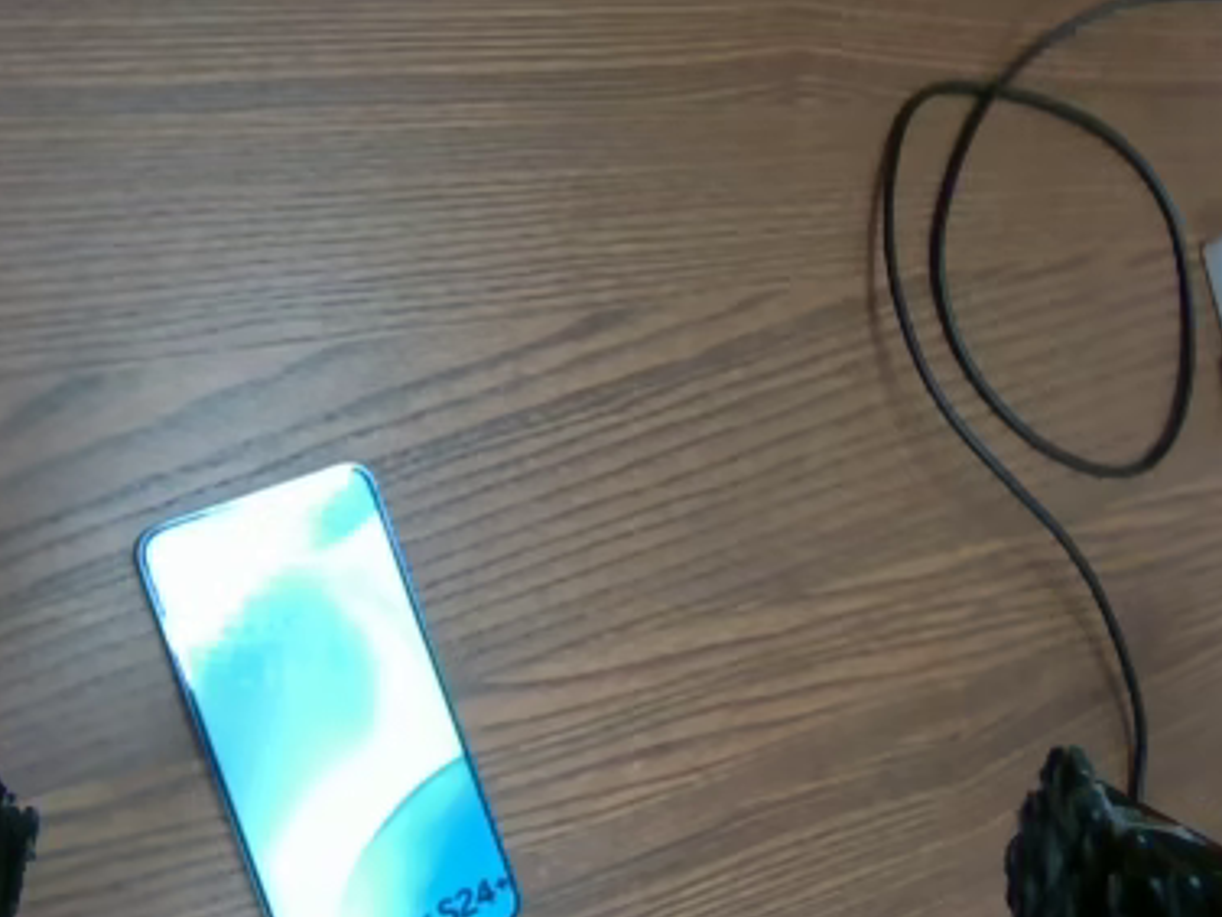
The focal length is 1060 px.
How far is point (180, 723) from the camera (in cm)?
31.5
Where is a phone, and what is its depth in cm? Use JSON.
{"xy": [281, 590], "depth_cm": 32.4}
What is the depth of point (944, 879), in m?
0.421
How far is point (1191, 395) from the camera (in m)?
0.527
